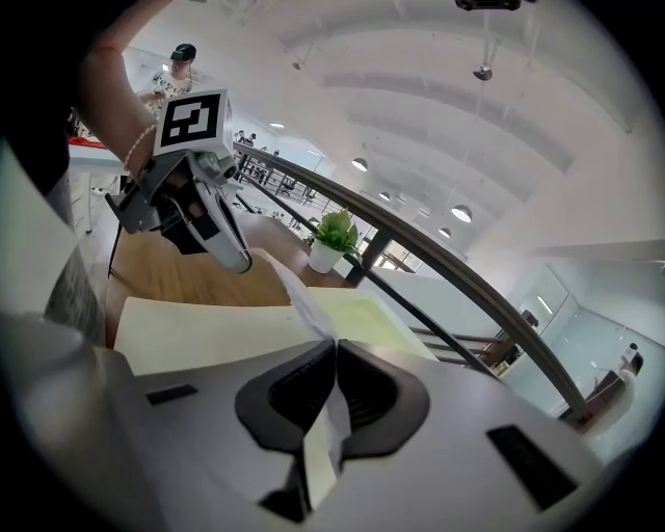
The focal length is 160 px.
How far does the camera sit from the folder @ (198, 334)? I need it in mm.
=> 161 mm
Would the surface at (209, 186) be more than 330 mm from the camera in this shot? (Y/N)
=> N
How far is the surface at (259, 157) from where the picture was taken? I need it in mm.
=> 930 mm
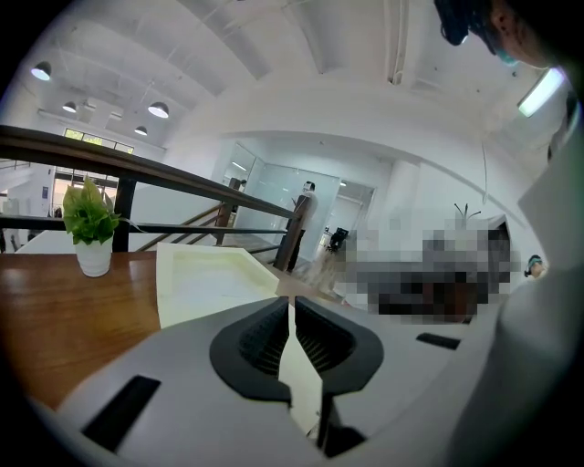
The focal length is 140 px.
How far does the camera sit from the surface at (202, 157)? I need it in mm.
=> 2704 mm
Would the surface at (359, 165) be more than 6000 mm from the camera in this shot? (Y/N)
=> N
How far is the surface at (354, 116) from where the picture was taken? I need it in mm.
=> 1454 mm
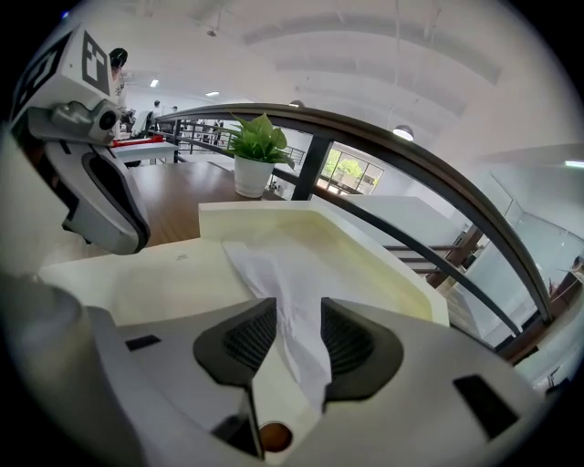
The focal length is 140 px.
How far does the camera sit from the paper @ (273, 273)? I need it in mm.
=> 173 mm
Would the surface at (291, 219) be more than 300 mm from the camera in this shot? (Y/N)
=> N
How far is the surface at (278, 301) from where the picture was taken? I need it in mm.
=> 144 mm
